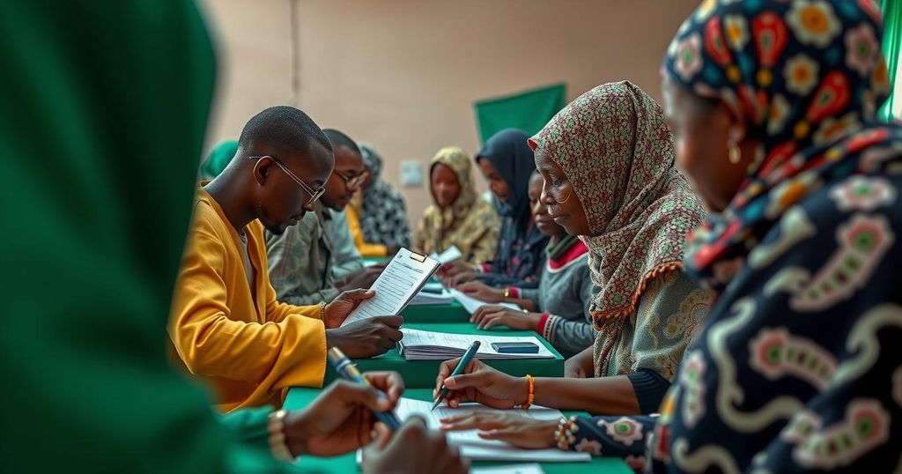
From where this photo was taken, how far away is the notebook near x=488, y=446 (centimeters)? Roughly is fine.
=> 152 centimeters
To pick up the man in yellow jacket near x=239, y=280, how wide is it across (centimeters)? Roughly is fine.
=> 52 centimeters
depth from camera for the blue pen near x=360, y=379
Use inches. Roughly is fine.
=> 57 inches
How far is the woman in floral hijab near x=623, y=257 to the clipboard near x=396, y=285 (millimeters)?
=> 454 millimeters
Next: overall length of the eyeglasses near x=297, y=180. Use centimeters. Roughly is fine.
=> 16 centimeters
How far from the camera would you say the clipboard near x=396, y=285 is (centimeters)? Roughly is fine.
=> 211 centimeters
